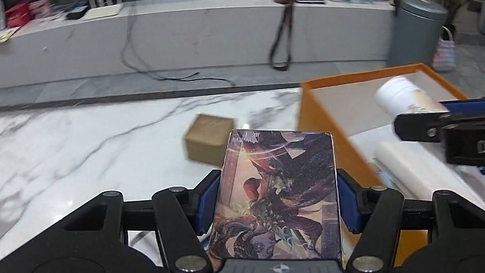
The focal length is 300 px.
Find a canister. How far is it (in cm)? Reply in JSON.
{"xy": [400, 95], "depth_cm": 19.0}
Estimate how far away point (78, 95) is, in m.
1.188
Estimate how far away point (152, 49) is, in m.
1.306
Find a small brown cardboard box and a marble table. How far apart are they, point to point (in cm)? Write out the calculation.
Small brown cardboard box: at (209, 137), depth ~ 37.5 cm
Marble table: at (78, 158), depth ~ 37.7 cm
Difference across the image ~ 21.8 cm
Depth difference = 37.7 - 37.5 = 0.2 cm
Distance = sqrt(difference across the image**2 + depth difference**2) = sqrt(21.8**2 + 0.2**2) = 21.8 cm
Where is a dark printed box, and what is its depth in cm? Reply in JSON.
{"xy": [277, 194], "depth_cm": 12.5}
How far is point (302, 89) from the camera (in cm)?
35.2
